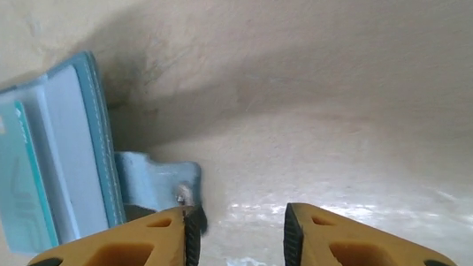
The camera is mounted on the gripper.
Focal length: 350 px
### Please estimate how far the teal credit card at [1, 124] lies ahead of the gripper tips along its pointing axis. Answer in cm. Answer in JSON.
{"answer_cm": 9.7}

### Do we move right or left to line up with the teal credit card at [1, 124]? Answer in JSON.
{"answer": "left"}

